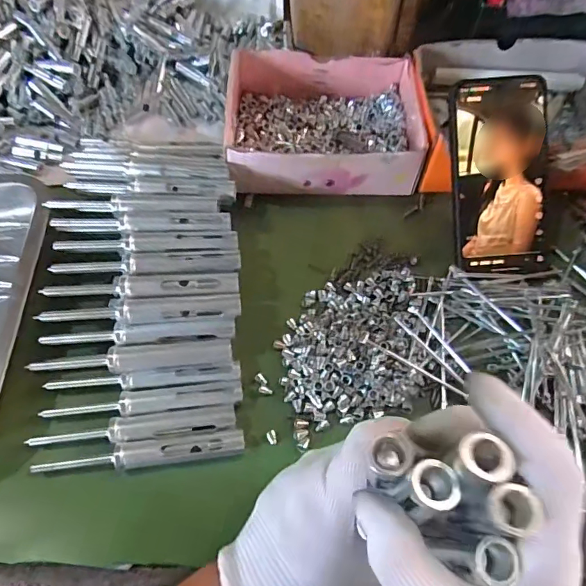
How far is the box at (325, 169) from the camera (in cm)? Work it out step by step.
Edge pixels: (223, 126), (425, 126)
Actual size across the view ≈ 19.3 cm
Size in the image = 425 − 223 = 202 px
Focal length ≈ 460 px
Depth = focal length × actual size ÷ size in the image = 460 × 19.3 ÷ 202 = 44.0 cm
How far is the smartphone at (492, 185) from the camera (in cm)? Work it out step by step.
Edge pixels: (501, 76), (501, 271)
Actual size across the view ≈ 16.1 cm
Size in the image = 271 − 76 = 195 px
Depth = focal length × actual size ÷ size in the image = 460 × 16.1 ÷ 195 = 38.0 cm
